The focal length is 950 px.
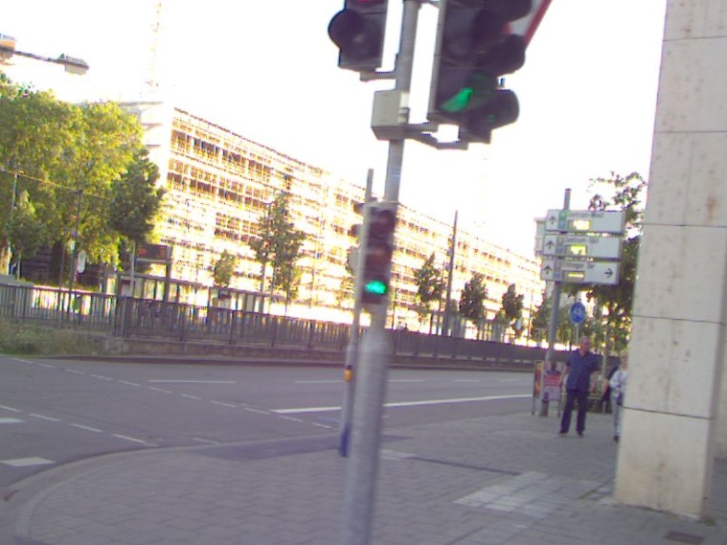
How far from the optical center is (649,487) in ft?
31.5

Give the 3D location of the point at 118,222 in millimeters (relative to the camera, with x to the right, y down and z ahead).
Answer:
(-8850, -1708, 33748)

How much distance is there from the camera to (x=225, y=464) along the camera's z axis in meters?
9.65

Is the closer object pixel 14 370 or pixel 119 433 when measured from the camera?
pixel 119 433

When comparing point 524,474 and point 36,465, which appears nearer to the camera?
point 36,465

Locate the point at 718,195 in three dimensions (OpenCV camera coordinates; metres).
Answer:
(3.48, -0.71, 9.58)

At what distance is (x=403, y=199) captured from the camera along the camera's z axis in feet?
15.6

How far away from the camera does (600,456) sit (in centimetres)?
1390

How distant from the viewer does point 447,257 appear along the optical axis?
65774mm

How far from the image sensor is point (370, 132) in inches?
185

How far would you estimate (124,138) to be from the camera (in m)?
78.5

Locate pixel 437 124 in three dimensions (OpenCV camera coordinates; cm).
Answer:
(35, -68, 465)

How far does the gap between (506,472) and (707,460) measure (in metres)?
2.63

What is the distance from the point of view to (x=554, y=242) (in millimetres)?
22381

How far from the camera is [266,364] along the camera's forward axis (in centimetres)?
2807

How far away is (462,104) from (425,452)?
8.56 meters

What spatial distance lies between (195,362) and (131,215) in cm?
1024

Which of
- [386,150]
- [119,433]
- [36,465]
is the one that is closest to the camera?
[386,150]

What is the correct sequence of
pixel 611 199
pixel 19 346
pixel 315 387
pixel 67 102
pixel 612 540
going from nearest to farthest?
pixel 612 540 < pixel 19 346 < pixel 315 387 < pixel 611 199 < pixel 67 102

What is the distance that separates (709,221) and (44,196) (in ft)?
226

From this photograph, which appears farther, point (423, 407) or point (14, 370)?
point (423, 407)

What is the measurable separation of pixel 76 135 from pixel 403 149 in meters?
73.9

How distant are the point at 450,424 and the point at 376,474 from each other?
13.3m
